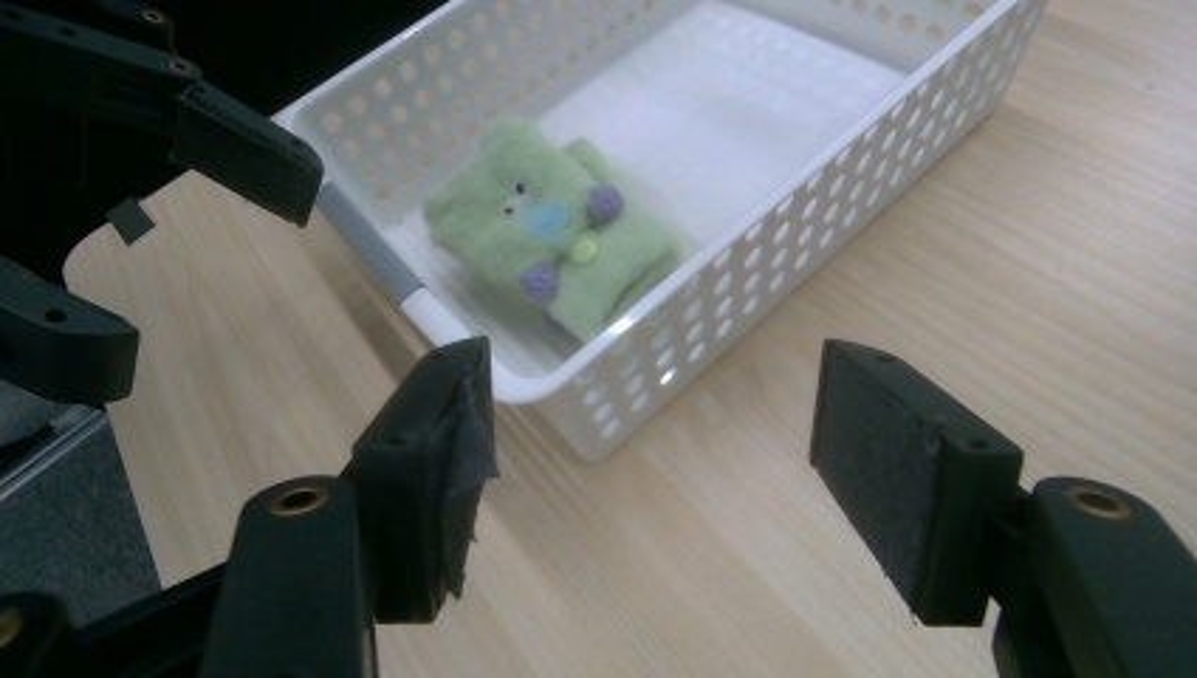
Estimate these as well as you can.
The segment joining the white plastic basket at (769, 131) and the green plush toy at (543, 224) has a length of 14.4 cm.
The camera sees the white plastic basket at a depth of 32.2 cm.
